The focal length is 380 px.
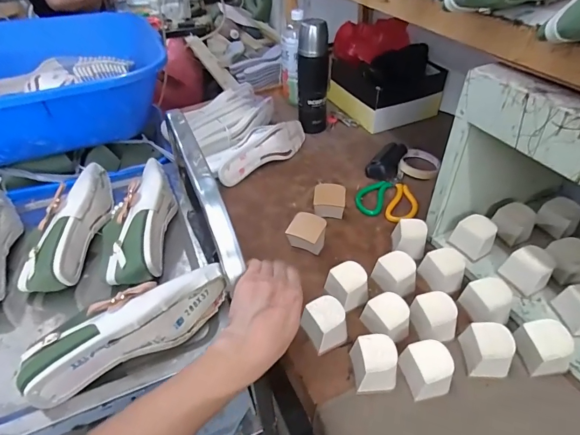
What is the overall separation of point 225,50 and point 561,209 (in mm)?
1129

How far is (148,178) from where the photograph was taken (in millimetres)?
590

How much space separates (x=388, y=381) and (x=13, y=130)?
2.471ft

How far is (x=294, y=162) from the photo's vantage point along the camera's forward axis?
81.6cm

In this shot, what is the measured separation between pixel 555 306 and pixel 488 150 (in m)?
0.229

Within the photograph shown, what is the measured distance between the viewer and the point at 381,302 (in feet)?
1.604

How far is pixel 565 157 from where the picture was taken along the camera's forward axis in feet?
1.266

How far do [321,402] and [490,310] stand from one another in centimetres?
24.4

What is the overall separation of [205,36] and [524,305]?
1.387 m

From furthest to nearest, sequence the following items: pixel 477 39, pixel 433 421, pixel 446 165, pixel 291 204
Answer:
pixel 291 204 > pixel 446 165 > pixel 477 39 > pixel 433 421

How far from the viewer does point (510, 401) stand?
1.415ft

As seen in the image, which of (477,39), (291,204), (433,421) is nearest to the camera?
(433,421)

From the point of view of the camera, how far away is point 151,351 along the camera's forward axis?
434 mm

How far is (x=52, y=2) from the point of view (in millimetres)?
1613

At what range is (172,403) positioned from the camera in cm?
33.2

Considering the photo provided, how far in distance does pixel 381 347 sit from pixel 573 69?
35.5cm

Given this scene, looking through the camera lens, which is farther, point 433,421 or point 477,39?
point 477,39

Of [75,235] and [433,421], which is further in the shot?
[75,235]

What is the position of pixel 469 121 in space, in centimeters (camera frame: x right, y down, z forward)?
(22.9, -12.2, 47.9)

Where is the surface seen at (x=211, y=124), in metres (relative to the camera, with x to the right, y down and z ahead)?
(-0.173, -0.204, 0.824)

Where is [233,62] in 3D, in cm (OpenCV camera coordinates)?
(-18.4, -50.4, 122.5)

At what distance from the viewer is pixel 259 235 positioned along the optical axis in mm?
658

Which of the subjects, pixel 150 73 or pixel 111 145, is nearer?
pixel 150 73
